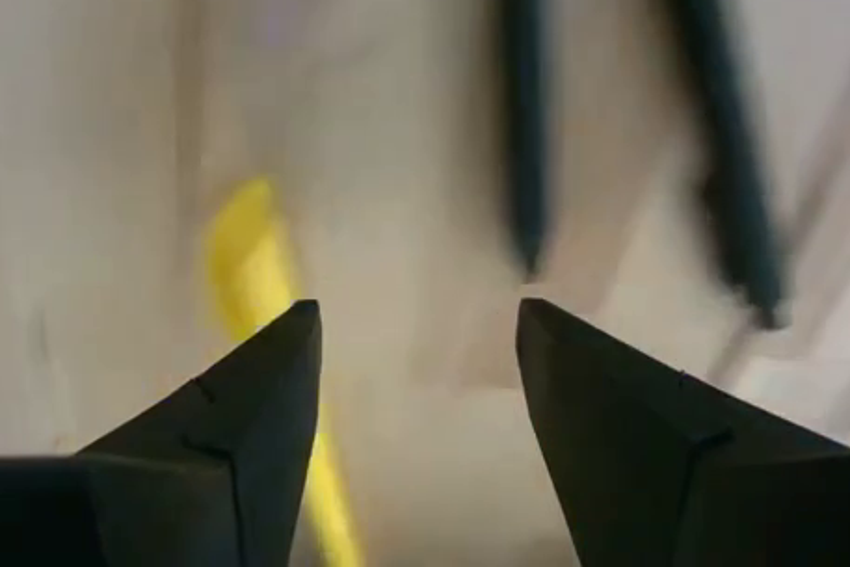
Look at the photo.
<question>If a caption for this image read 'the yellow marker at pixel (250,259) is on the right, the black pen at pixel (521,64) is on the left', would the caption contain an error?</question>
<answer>yes</answer>
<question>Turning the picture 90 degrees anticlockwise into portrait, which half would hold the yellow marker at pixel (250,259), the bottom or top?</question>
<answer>bottom</answer>
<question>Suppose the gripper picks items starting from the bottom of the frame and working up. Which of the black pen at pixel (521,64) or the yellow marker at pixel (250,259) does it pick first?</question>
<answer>the yellow marker</answer>
